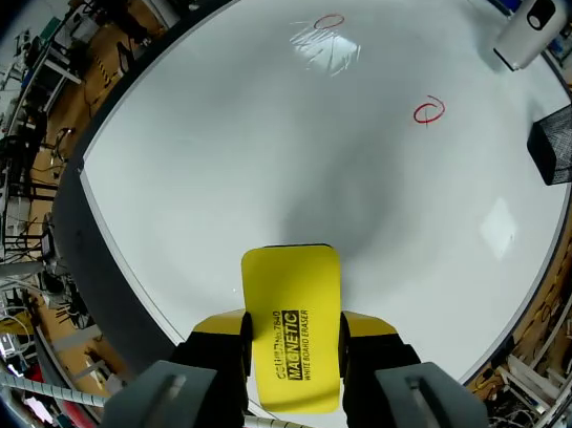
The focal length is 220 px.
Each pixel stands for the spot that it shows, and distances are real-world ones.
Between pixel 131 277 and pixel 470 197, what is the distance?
1.201 feet

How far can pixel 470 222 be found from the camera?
15.5cm

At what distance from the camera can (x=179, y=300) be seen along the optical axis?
19.0 centimetres

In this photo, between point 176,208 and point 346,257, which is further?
point 176,208

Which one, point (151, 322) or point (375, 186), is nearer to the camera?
point (375, 186)

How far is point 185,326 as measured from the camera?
189 millimetres

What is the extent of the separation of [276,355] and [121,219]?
0.752 feet

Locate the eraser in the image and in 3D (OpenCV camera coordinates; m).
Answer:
[290,314], at (0.002, 0.045, 0.093)

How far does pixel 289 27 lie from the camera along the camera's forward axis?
0.19 metres

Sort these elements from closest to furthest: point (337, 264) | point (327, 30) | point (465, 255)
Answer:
point (337, 264)
point (465, 255)
point (327, 30)

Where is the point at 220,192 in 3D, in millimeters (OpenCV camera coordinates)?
(-57, -19, 188)

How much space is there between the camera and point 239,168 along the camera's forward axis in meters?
0.19

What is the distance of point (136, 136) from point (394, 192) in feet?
0.92

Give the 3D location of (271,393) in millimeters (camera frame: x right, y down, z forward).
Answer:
(-9, 93, 87)

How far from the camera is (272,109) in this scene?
0.19 m

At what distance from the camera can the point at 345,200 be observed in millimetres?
173

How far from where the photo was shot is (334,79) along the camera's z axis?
7.06 inches

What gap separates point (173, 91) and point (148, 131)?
0.05 meters
